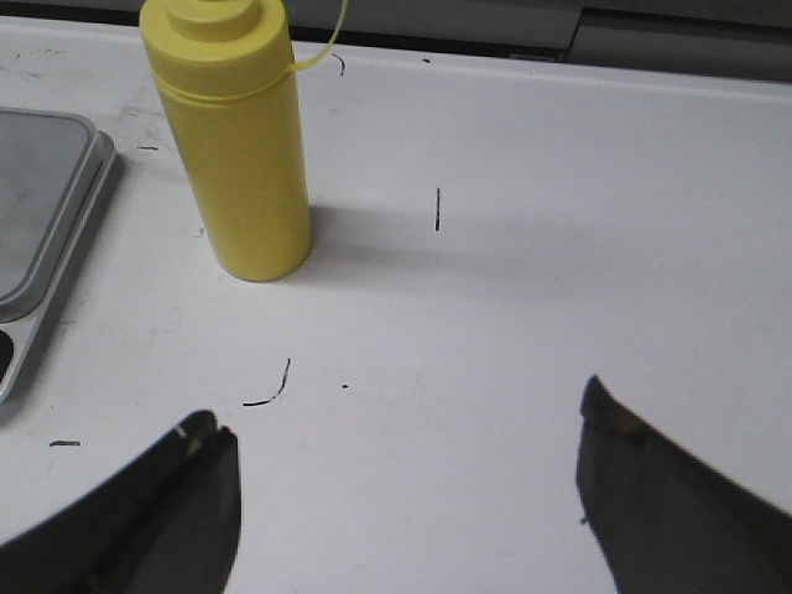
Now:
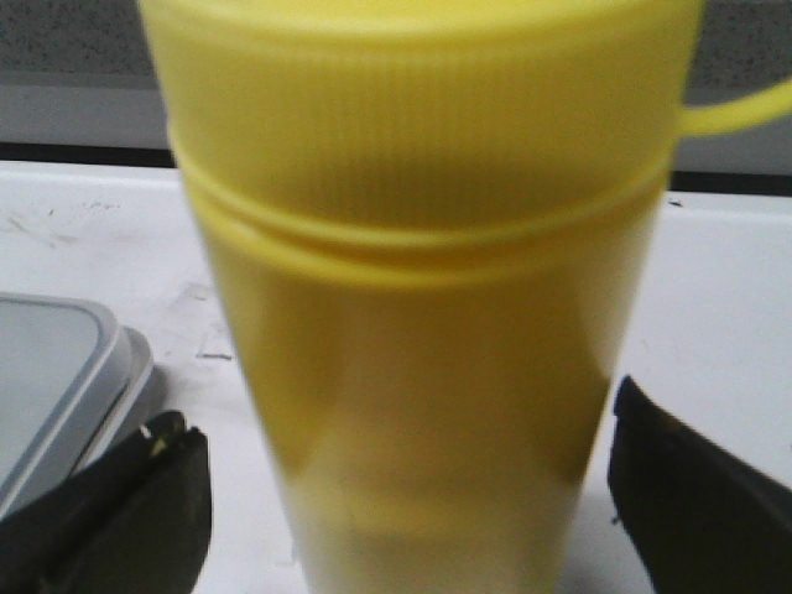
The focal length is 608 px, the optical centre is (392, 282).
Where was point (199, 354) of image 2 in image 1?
[138, 147]
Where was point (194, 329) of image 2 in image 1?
[133, 133]
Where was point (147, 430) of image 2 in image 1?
on the gripper
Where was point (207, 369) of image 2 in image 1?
[144, 154]
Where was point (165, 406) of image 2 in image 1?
[124, 174]
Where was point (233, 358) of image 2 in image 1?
[159, 149]
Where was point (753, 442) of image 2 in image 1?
[424, 185]
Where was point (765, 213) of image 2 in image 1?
[479, 62]
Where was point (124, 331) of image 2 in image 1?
[99, 133]
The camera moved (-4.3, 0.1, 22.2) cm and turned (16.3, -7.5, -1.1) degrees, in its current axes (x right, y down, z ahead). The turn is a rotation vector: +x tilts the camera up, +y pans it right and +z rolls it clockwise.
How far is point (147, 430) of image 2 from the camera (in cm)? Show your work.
In image 1: it moves with the camera, so can't triangulate
Depth ≈ 10.2 cm
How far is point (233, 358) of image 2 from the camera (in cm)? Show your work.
In image 1: (159, 149)
Lens distortion: small
With the camera's turn undone = (159, 149) rotated by (-16.3, 7.5, 1.1) degrees = (251, 323)
Parallax in y = 323 − 358 = -35 px
Pixels from centre = 323 − 282 = 41 px
Depth = (focal length × move down − pixels from centre × move ahead) ÷ parallax = (608 × 0.1 − 41 × 22.2) ÷ (-35) = (60.8 − 910.2) ÷ (-35) = -849.4 ÷ (-35) = 24.3 cm
